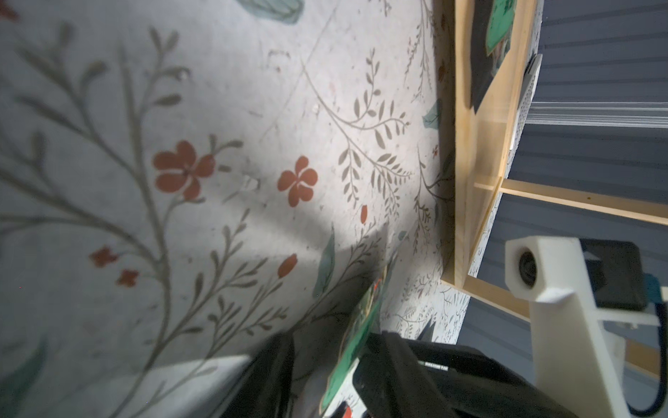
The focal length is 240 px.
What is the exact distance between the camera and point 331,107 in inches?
3.48

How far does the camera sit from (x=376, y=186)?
127 millimetres

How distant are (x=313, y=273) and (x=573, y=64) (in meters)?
0.727

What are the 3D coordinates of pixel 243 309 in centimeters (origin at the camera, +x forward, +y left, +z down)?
(7.9, 3.0, 3.1)

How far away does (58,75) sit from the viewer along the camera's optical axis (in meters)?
0.039

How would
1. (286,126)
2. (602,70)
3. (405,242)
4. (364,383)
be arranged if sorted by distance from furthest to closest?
(602,70) > (405,242) > (364,383) > (286,126)

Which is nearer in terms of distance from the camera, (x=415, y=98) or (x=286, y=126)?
(x=286, y=126)

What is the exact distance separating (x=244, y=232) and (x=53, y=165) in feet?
0.133

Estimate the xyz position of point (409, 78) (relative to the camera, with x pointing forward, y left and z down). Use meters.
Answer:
(0.126, -0.040, -0.064)

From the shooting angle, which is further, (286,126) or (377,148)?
(377,148)

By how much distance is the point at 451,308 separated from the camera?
41.4 cm

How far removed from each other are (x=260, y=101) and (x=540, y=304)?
17.2cm

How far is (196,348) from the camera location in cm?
7.0

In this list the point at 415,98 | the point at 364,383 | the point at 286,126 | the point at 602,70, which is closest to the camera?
the point at 286,126

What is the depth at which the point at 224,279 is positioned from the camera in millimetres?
71

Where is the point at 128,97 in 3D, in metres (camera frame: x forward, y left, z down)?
(0.046, 0.040, -0.020)

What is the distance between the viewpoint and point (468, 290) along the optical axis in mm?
279

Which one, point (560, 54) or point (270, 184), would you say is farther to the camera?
point (560, 54)

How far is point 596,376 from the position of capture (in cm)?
10.3

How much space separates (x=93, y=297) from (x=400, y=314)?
0.665 feet

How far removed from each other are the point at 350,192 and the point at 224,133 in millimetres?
61

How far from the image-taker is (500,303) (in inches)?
10.18

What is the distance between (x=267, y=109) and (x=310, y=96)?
17 mm
